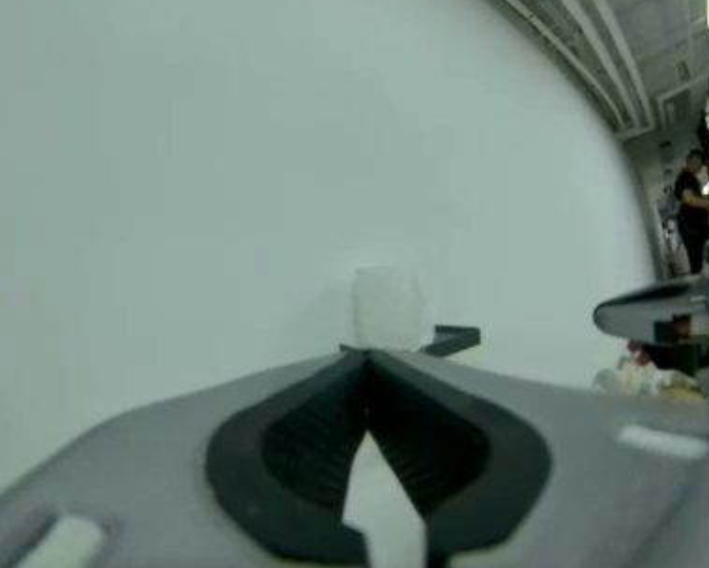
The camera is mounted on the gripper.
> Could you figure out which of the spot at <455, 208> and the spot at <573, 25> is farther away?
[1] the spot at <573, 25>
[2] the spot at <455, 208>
[1] the spot at <573, 25>
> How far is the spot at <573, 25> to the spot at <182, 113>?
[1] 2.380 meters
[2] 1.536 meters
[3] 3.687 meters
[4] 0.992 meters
[1] 2.380 meters
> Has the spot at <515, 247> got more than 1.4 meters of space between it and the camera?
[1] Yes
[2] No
[2] No
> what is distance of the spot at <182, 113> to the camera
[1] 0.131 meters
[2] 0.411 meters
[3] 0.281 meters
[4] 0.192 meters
[3] 0.281 meters
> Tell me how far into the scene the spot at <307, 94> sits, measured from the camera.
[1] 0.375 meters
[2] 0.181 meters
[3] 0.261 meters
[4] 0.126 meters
[1] 0.375 meters
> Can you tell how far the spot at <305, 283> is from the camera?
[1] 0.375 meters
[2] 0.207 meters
[1] 0.375 meters
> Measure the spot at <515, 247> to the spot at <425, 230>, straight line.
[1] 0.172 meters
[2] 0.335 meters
[2] 0.335 meters
